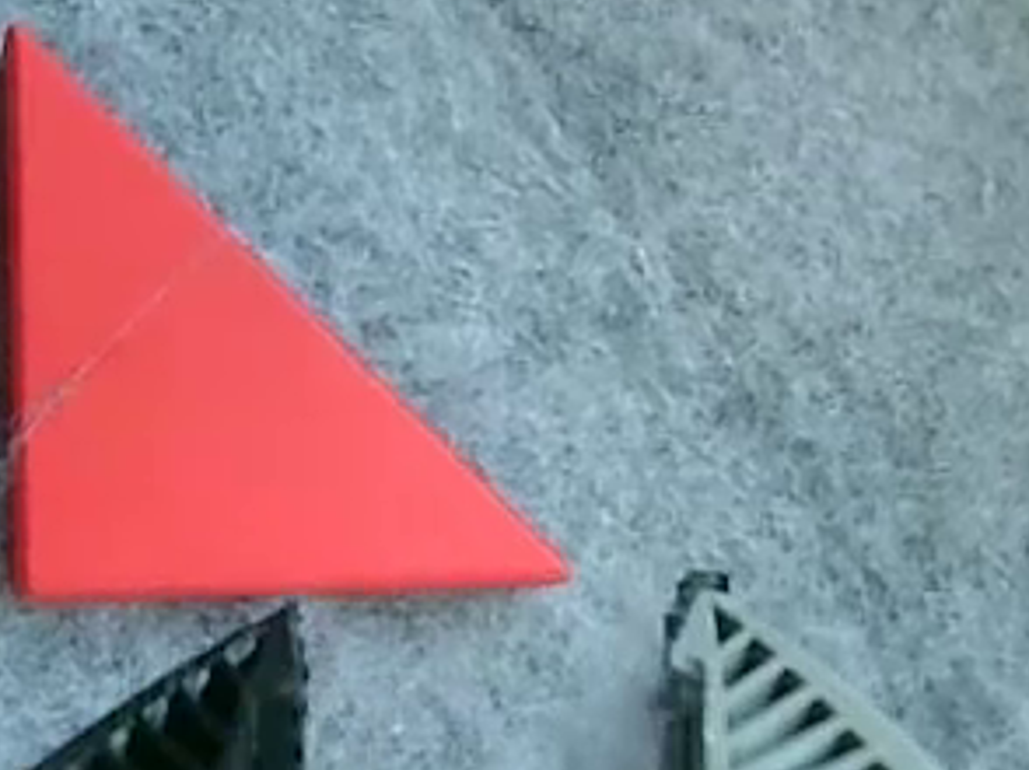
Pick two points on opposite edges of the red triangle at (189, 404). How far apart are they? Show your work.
True size ≈ 4.9 cm
Endpoints: (14, 584), (298, 294)
Size in pixels = √((298 − 14)² + (584 − 294)²) = 406 px
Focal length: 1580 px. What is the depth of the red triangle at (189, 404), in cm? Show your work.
Depth = focal length × true size / size in pixels = 1580 × 4.9 / 406 = 19.1 cm
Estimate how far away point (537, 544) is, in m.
0.199
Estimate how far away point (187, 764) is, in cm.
11.3
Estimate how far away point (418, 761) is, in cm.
19.5
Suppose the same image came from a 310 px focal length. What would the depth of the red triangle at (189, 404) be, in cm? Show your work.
Depth = focal length × true size / size in pixels = 310 × 4.9 / 406 = 3.7 cm
